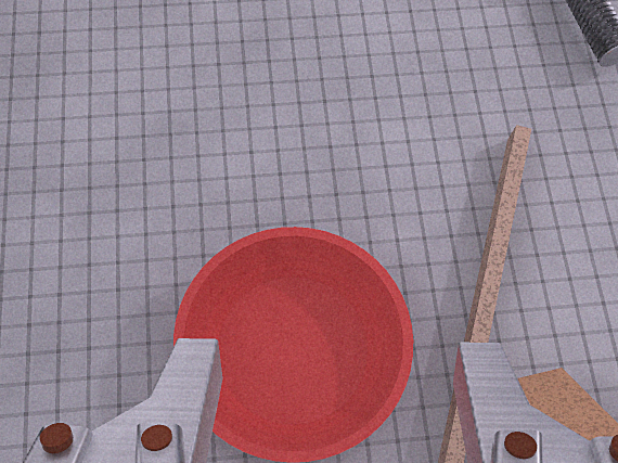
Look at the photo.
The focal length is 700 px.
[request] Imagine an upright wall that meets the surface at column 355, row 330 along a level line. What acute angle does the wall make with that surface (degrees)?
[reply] 90 degrees
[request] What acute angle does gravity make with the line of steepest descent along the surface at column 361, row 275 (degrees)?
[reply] 31 degrees
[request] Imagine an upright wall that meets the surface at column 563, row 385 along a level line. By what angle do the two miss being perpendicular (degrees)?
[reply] 47 degrees
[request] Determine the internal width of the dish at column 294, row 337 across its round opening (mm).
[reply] 99 millimetres
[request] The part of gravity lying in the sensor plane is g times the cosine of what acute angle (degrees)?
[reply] 68 degrees
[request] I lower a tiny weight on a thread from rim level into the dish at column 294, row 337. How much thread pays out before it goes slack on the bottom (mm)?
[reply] 21 millimetres
